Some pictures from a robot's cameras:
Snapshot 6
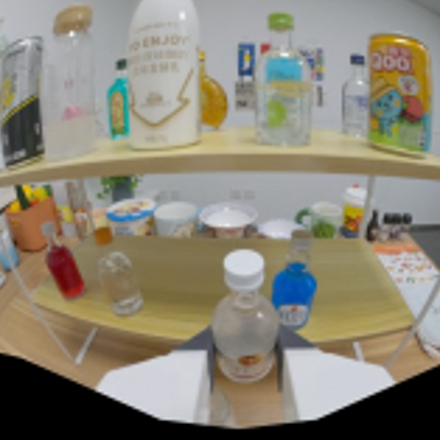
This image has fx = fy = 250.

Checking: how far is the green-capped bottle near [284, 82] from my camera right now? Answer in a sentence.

The distance from the camera to the green-capped bottle near [284, 82] is 0.130 m.

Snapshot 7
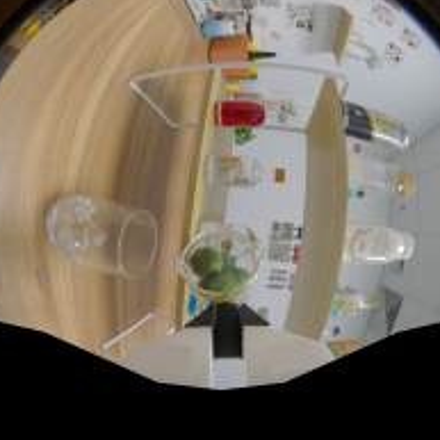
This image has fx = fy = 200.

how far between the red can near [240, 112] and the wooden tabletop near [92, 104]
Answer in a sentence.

The Euclidean distance from the red can near [240, 112] to the wooden tabletop near [92, 104] measures 0.210 m.

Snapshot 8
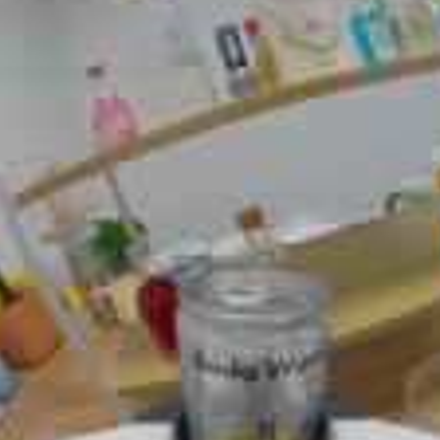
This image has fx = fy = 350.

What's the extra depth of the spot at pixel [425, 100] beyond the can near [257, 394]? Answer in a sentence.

In this image, the spot at pixel [425, 100] is behind the can near [257, 394] by roughly 1.739 m.

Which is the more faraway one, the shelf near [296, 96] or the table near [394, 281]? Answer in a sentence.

Ranking the shelf near [296, 96] and the table near [394, 281] by depth, the farther comes out as the table.

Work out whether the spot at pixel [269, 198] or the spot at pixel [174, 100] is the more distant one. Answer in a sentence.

As for the spot at pixel [269, 198] and the spot at pixel [174, 100], the farther away is the spot at pixel [269, 198].

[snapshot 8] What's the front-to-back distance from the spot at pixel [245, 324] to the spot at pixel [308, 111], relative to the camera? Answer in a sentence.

Seen from the camera, the spot at pixel [308, 111] lies further off than the spot at pixel [245, 324] by about 1.829 m.

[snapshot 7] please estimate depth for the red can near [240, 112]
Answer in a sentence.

From where the picture was taken, the red can near [240, 112] is about 0.234 m away.

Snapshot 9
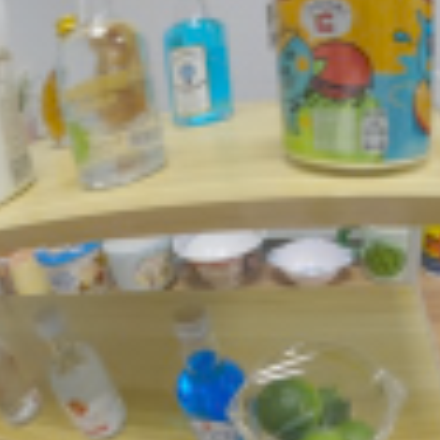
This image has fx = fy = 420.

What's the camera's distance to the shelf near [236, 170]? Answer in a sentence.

The shelf near [236, 170] sits 0.152 m from the camera.

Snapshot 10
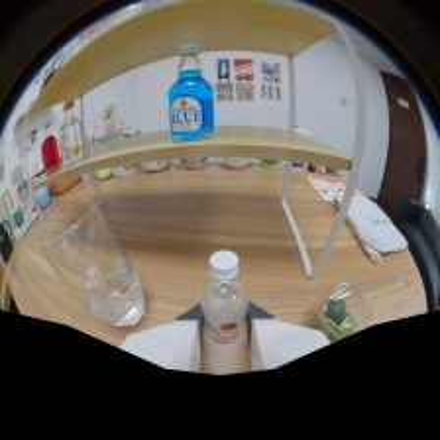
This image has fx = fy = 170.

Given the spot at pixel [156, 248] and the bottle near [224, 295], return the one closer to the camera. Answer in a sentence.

Of the spot at pixel [156, 248] and the bottle near [224, 295], the camera is closer to the bottle near [224, 295].

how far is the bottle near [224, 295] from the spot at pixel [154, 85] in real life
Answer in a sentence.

The spot at pixel [154, 85] and the bottle near [224, 295] sit about 2.225 m from each other.

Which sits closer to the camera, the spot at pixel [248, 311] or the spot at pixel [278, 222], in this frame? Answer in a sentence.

Between the spot at pixel [248, 311] and the spot at pixel [278, 222], the one more in the foreground is the spot at pixel [248, 311].

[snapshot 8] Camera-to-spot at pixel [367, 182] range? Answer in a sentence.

From the lens, the spot at pixel [367, 182] is about 2.006 m away.

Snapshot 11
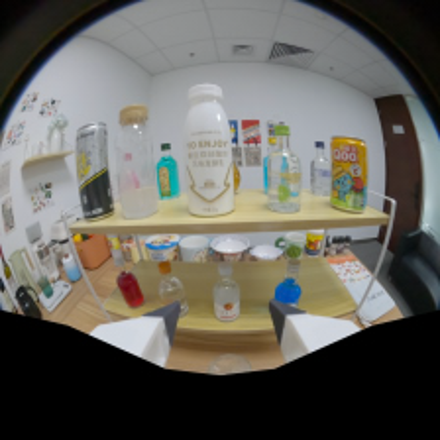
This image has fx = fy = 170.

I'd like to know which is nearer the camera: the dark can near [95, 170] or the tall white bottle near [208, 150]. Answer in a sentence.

Comparing the dark can near [95, 170] with the tall white bottle near [208, 150], the nearer to the camera is the tall white bottle.

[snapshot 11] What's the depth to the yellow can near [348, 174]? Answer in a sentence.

As far as I can tell, the yellow can near [348, 174] is 0.151 m from the camera.

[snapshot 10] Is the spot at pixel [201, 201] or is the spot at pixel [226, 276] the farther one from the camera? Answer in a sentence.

Comparing the spot at pixel [201, 201] with the spot at pixel [226, 276], the object at greater depth is the spot at pixel [201, 201].

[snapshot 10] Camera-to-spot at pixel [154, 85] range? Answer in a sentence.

The estimated depth of the spot at pixel [154, 85] from the camera is 1.397 m.

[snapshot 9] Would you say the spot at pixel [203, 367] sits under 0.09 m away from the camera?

nope

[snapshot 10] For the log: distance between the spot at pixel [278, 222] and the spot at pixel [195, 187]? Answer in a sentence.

A straight line from the spot at pixel [278, 222] to the spot at pixel [195, 187] would be 0.233 m long.

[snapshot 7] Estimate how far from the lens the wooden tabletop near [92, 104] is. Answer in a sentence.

The wooden tabletop near [92, 104] lies at roughly 0.198 m from the camera.

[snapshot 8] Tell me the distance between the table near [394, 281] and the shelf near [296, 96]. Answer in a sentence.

The actual distance between the table near [394, 281] and the shelf near [296, 96] is close to 0.175 m.

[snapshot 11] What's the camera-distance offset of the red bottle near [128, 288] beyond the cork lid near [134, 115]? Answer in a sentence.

The range offset of the red bottle near [128, 288] beyond the cork lid near [134, 115] is 0.085 m.

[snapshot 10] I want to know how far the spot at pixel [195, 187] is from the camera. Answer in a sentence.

The distance from the camera to the spot at pixel [195, 187] is 0.433 m.

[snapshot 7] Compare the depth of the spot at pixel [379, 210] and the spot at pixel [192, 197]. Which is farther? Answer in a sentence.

Of the spot at pixel [379, 210] and the spot at pixel [192, 197], the one sitting further away is the spot at pixel [379, 210].

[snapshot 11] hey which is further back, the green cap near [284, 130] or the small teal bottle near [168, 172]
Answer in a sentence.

Between the green cap near [284, 130] and the small teal bottle near [168, 172], the more distant from the lens is the small teal bottle.

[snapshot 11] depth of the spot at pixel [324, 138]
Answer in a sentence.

The distance from the camera to the spot at pixel [324, 138] is 1.668 m.

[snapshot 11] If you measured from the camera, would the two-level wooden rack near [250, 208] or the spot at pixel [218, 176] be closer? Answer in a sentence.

Comparing how far the two-level wooden rack near [250, 208] and the spot at pixel [218, 176] are from the camera, the nearer is the spot at pixel [218, 176].

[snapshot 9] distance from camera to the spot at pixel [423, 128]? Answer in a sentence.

The depth of the spot at pixel [423, 128] is 0.122 m.

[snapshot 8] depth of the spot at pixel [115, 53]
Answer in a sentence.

From where the picture was taken, the spot at pixel [115, 53] is about 1.884 m away.

